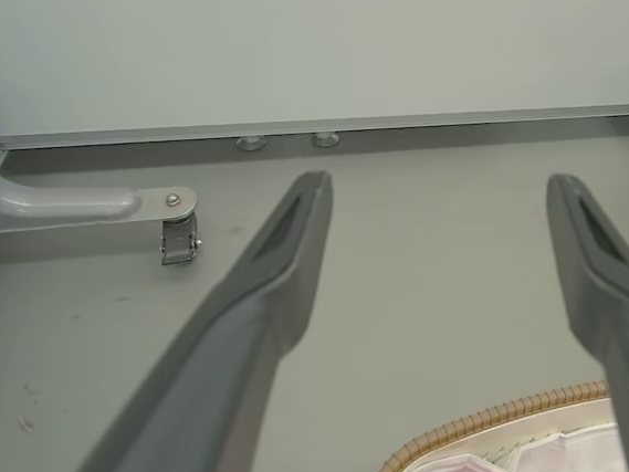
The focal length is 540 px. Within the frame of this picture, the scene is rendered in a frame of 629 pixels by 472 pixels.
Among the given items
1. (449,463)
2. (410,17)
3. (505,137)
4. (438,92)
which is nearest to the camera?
(449,463)

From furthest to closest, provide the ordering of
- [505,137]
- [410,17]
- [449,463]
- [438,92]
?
[505,137] → [438,92] → [410,17] → [449,463]

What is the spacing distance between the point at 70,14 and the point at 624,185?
67.0 cm

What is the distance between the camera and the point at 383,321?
55.8cm

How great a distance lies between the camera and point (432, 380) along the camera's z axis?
51.6cm

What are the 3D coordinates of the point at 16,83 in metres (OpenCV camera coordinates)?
(-0.295, -0.154, 0.582)

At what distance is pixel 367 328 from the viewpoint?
1.820 ft

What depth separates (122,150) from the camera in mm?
727

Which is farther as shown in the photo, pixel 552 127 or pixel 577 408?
pixel 552 127

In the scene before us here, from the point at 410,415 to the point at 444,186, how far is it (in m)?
0.291

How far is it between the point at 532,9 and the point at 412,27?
5.53 inches

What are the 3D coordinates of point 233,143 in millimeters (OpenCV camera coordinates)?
(-104, -123, 734)

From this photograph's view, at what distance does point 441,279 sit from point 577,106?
12.38 inches

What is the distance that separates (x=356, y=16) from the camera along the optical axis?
1.800ft

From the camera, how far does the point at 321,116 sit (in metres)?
0.647

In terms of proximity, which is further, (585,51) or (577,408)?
(585,51)

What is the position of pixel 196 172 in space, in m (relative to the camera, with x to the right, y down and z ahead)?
(-0.143, -0.080, 0.701)

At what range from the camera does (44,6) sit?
0.523 m

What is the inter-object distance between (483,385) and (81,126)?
0.500 m

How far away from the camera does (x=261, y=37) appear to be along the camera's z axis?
561 millimetres

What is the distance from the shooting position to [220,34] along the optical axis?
21.91 inches

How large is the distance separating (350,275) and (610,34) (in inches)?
16.86

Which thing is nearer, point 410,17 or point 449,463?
point 449,463
